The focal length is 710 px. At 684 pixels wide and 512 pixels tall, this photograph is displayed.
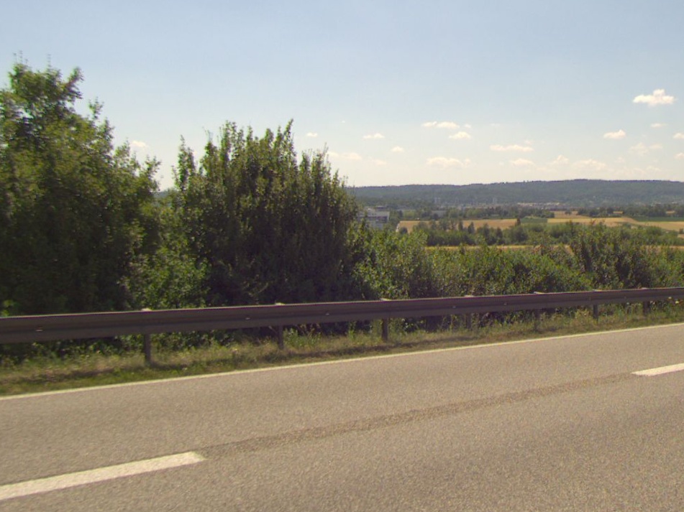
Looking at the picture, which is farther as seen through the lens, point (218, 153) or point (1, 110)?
point (218, 153)

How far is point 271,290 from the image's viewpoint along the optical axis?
1474 centimetres

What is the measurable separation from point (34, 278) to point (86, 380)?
13.8 feet

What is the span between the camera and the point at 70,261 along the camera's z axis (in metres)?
12.7

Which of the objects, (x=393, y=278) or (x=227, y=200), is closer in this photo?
(x=227, y=200)

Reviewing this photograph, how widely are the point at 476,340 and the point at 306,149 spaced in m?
6.11

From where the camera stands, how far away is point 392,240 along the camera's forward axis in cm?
1766

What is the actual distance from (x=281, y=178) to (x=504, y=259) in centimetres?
665

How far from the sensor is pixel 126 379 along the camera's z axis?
900cm

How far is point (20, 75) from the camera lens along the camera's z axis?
1418 cm

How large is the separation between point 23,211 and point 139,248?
7.57 ft

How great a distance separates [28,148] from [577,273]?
559 inches

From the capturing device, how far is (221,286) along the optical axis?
586 inches

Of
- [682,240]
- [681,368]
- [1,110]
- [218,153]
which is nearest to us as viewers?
[681,368]

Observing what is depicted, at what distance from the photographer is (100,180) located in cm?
1318

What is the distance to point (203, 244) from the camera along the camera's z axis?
48.6 ft

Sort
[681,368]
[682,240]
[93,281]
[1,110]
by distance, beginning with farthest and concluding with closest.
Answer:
[682,240] > [1,110] > [93,281] > [681,368]

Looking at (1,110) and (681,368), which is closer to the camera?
(681,368)

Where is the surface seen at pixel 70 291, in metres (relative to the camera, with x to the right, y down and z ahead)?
(-4.52, 0.58, 12.77)

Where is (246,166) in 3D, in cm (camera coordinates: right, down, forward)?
(-198, -184, 1555)

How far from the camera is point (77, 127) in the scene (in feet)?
46.4

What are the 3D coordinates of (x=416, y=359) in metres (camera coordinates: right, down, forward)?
(1.08, 1.43, 10.18)

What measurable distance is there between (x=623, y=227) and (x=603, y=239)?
95cm
